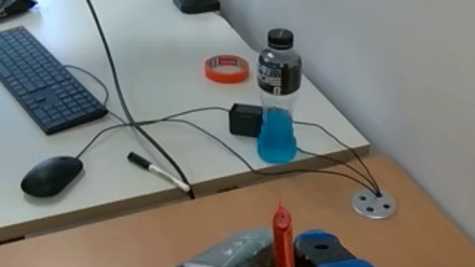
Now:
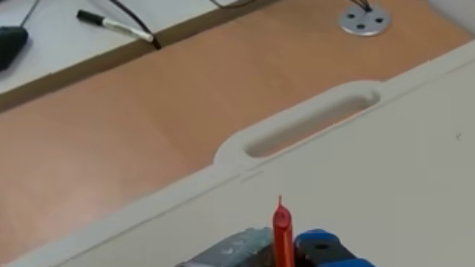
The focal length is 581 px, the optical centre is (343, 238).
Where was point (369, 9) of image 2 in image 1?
[379, 195]
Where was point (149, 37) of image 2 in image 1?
[186, 187]
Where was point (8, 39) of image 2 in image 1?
[65, 168]
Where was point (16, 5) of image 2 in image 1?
[77, 137]
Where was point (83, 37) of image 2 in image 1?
[129, 177]
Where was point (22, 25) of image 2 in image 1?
[79, 157]
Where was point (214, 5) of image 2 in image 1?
[247, 167]
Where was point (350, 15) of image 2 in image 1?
[362, 197]
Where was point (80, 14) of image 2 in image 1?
[131, 155]
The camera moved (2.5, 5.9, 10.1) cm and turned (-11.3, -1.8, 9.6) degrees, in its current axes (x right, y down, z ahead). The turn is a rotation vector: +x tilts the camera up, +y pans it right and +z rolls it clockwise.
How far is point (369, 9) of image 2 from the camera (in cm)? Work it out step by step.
Match in image 1: (379, 195)
Lens distortion: small
With the camera's turn undone = (379, 195) rotated by (11.3, 1.8, -9.6) degrees = (381, 70)
Disparity in y = 70 - 9 = 61 px
Pixels from centre = 70 - 238 = -168 px
Depth = (focal length * move down - pixels from centre * move ahead) / disparity = (581 * 5.9 - (-168) * 10.1) / 61 = (3427.9 - (-1696.8)) / 61 = 5124.7 / 61 = 84.0 cm
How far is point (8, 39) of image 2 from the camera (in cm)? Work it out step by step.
Match in image 1: (65, 168)
Lens distortion: too large to triangulate
Depth by eye: about 76.7 cm
